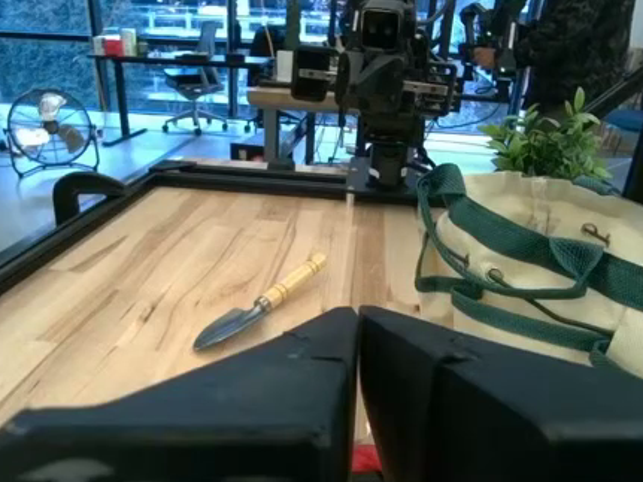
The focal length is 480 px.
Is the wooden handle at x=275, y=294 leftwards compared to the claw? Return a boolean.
true

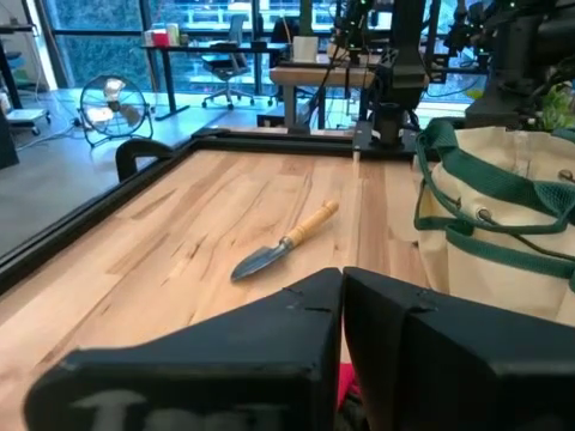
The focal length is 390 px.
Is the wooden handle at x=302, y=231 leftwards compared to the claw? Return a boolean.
true

